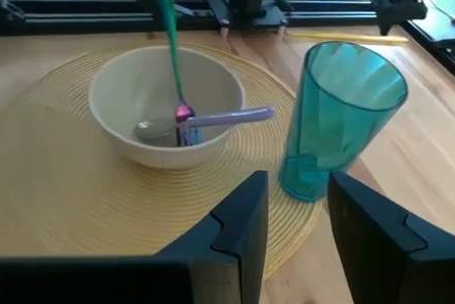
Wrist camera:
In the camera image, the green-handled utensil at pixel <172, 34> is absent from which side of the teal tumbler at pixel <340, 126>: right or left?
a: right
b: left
a
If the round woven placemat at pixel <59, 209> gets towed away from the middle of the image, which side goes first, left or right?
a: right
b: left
b
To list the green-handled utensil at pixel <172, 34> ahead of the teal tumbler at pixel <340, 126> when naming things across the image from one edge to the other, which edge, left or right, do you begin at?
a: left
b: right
a
